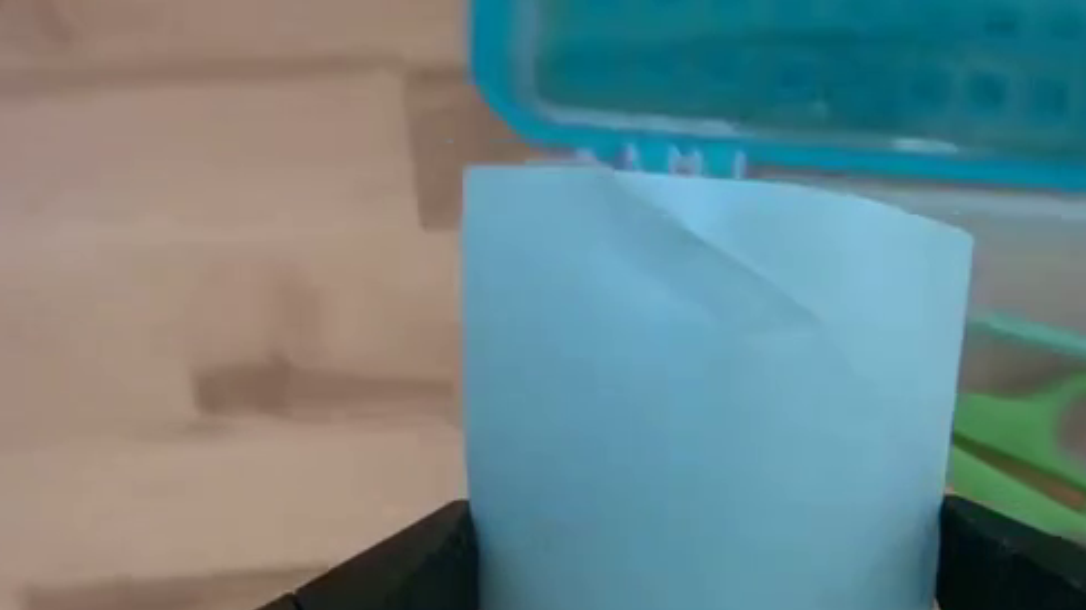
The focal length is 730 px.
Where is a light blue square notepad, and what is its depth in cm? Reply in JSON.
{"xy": [713, 322], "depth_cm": 7.9}
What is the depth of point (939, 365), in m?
0.091
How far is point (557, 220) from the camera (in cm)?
8.3
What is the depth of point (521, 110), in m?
0.178
